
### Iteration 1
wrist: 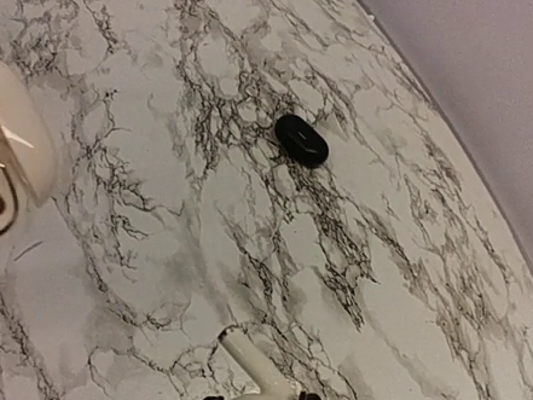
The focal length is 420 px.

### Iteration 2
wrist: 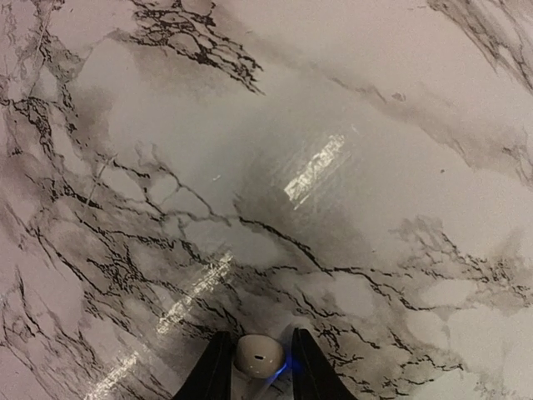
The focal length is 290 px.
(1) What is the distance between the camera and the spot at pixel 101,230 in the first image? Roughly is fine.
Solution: 326 millimeters
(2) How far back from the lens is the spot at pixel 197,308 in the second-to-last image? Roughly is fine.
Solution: 321 millimeters
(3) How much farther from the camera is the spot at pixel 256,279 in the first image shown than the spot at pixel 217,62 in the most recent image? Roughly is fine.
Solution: 254 millimeters
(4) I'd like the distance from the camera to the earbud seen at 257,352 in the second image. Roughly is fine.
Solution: 88 millimeters
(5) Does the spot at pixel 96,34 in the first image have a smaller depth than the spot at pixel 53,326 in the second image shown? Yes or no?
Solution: no
